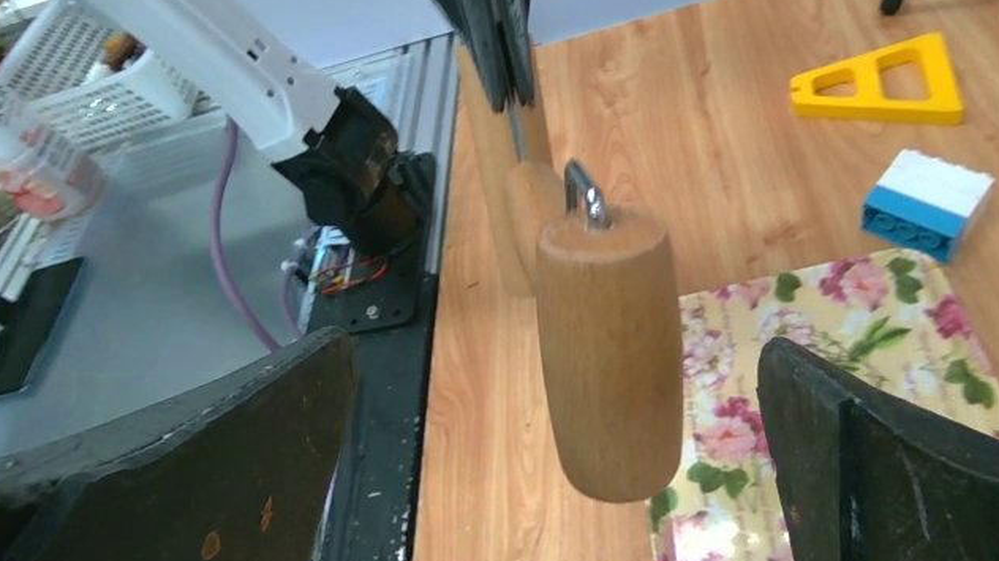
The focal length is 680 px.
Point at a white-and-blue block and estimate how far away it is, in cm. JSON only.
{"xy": [925, 198], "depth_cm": 45.8}
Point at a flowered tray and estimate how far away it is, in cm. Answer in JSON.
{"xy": [870, 308], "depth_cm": 45.4}
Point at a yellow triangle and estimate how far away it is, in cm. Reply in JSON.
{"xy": [865, 106], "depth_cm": 54.3}
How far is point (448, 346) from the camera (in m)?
0.54
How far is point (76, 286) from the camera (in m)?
0.72
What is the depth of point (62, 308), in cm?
70.6
